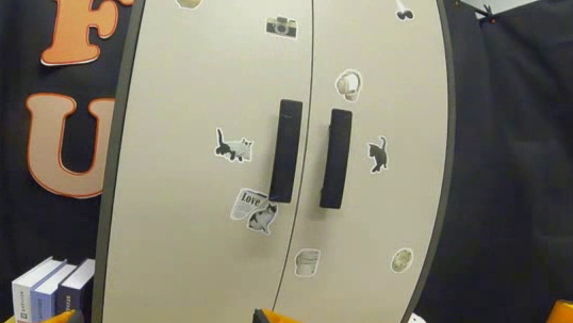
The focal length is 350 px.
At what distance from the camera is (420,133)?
0.48 meters

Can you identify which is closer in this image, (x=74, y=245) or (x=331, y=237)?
(x=331, y=237)

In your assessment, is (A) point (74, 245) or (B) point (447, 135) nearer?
(B) point (447, 135)

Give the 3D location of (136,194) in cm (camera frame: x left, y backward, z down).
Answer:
(19.6, -41.8, 5.2)

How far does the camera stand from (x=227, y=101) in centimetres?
43.9

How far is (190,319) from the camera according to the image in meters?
0.44

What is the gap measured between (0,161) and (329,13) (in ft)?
3.10

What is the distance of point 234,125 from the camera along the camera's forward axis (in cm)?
44.2

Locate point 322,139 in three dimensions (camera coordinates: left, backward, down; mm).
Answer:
(-49, -459, -33)

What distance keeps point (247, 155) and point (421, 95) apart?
280mm

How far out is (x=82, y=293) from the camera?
416 mm

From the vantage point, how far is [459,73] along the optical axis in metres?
1.17

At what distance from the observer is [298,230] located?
45.9 centimetres

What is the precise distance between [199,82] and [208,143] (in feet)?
0.31

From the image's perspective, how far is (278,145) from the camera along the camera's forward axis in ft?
1.41

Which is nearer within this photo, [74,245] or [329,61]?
[329,61]

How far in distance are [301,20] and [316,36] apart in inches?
1.36

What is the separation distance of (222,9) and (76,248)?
2.712ft

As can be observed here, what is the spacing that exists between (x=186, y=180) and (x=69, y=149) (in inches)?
21.86

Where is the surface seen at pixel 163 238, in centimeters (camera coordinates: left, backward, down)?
(16.1, -42.9, 12.0)

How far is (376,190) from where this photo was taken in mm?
474
